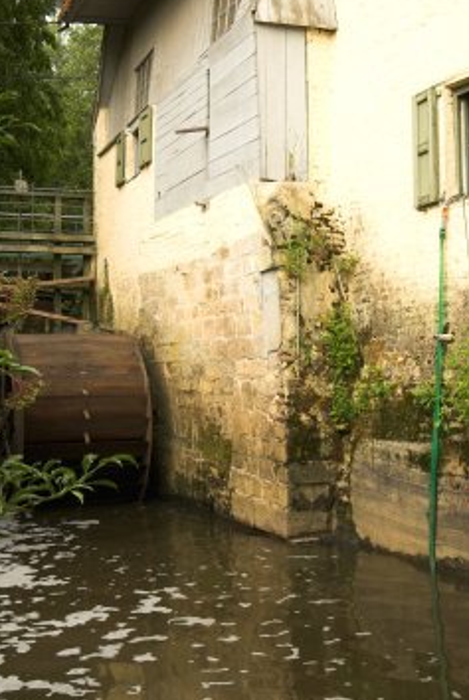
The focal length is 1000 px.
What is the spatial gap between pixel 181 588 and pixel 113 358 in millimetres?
5136

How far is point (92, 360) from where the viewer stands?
473 inches

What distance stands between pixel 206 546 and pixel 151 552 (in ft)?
1.66

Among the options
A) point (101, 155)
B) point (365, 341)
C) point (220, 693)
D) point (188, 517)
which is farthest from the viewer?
point (101, 155)

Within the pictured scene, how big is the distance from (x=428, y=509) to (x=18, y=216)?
10917mm

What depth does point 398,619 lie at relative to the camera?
6.37m

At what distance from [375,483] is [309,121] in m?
3.41

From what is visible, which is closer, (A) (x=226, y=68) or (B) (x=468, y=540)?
(B) (x=468, y=540)

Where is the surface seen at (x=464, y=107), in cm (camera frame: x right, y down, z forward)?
(179, -188, 770)

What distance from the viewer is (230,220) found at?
9.93 metres

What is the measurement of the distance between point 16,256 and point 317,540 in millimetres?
9051

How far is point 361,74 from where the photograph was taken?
891 centimetres

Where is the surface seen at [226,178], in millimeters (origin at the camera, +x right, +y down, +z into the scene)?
(-79, -1733, 10009)

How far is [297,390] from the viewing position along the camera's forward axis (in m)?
8.94

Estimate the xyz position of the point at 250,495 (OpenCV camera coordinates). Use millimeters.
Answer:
(146, 1375, 9670)

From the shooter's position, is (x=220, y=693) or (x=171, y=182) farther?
(x=171, y=182)

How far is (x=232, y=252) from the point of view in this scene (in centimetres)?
992

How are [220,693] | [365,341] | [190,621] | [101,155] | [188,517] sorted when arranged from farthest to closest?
[101,155] → [188,517] → [365,341] → [190,621] → [220,693]

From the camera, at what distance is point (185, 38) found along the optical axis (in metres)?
11.5

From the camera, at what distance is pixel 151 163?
41.8 feet

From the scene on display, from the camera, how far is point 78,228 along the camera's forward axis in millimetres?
18661

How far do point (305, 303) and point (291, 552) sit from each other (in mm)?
2173

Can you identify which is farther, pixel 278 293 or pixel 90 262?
pixel 90 262
